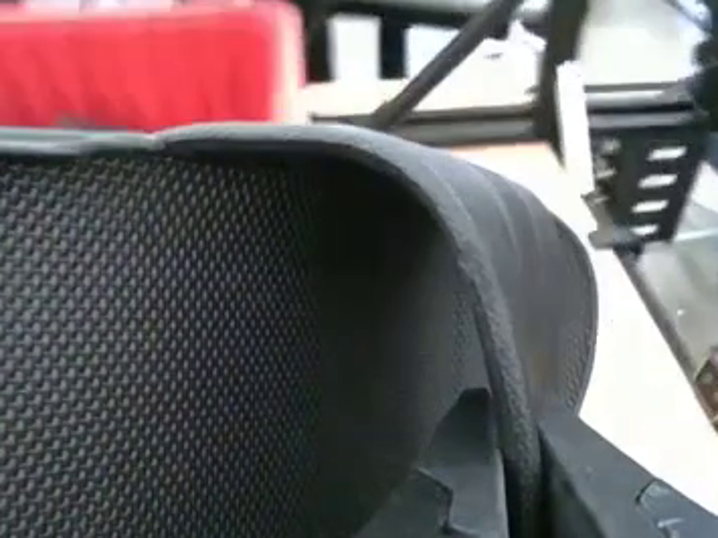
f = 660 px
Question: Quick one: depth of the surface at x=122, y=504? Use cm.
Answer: 13.7 cm or so.

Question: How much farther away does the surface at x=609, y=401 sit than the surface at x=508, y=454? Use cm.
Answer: Depth difference is 42.5 cm.

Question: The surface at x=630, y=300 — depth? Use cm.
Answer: It's 59.0 cm away.

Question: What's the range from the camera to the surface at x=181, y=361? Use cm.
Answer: Close to 13.8 cm.

